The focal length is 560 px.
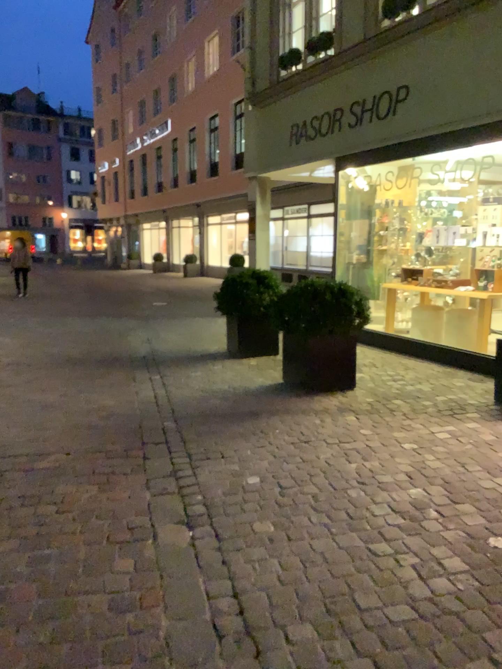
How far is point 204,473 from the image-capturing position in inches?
123

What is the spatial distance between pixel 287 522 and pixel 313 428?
1337 mm

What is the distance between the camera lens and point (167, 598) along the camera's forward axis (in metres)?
2.01

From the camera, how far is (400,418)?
3994 mm

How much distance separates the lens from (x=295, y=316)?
4715 millimetres

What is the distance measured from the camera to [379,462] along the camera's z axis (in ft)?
10.5

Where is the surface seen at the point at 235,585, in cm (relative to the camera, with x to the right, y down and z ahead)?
(-6, 97, 209)

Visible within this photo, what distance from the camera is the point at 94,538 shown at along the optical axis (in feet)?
7.81

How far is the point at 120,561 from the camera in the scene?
7.28ft

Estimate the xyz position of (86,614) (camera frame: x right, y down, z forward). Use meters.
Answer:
(-0.56, 0.98, 1.90)

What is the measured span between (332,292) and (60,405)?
7.70ft

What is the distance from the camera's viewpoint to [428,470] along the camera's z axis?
3.08 m

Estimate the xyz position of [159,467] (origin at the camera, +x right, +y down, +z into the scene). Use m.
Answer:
(-0.52, 0.81, 3.19)

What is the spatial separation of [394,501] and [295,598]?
903 millimetres

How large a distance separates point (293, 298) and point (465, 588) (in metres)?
2.94

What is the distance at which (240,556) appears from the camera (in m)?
2.28

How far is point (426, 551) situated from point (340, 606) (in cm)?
52

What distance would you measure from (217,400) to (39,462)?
1718 millimetres
